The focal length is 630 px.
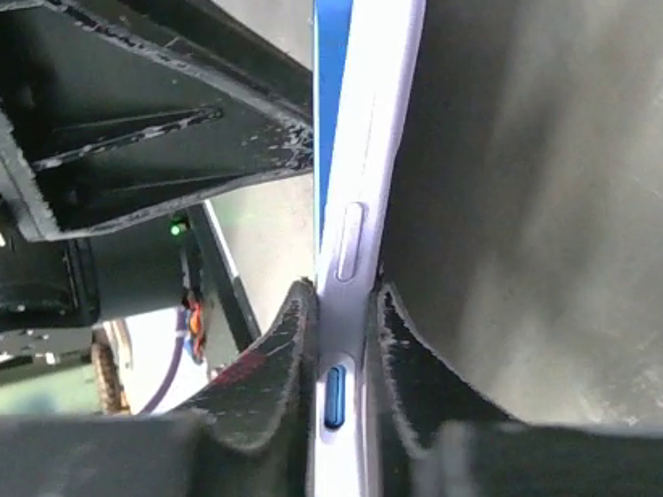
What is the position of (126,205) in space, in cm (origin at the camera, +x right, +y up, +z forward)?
(-5.7, 1.2, 18.0)

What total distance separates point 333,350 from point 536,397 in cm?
5.3

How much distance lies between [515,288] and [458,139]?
0.130 feet

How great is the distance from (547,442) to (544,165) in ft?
0.358

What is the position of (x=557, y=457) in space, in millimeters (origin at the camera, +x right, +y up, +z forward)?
(12, -11, 33)

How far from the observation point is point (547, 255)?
0.452ft

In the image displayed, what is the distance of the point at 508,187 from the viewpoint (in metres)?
0.145

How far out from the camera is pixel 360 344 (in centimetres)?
13.5

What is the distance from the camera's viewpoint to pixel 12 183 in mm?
164

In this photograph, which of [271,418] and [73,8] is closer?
[271,418]

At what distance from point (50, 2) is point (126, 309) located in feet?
0.862

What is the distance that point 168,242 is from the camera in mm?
382

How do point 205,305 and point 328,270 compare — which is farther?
point 205,305

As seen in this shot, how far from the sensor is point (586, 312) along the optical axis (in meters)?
0.131

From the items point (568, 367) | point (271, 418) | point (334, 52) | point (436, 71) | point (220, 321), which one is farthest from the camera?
point (220, 321)

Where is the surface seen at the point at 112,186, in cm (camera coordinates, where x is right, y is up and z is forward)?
(-6.2, 1.8, 18.2)

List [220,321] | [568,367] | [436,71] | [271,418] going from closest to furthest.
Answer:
[271,418] → [568,367] → [436,71] → [220,321]

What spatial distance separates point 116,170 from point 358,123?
0.092 m

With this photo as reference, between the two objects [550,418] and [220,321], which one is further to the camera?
[220,321]

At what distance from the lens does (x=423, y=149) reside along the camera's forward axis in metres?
0.173

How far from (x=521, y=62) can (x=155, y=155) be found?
0.102 meters

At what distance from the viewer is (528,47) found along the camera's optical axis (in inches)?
5.14

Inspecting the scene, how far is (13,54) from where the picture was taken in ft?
0.494
